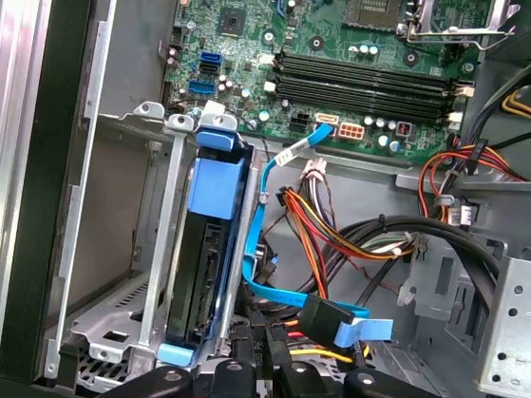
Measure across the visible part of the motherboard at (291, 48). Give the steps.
Actual size ≈ 24.7 cm
Edges: (173, 32), (474, 73)
Size in the image = √((474 - 173)² + (73 - 32)²) = 304 px
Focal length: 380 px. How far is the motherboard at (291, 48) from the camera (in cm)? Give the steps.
Depth = focal length × actual size / size in the image = 380 × 24.7 / 304 = 30.9 cm
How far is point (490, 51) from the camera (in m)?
0.294
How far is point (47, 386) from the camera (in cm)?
18.1
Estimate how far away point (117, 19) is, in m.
0.235
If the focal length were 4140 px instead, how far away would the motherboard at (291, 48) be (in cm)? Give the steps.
Depth = focal length × actual size / size in the image = 4140 × 24.7 / 304 = 336.4 cm
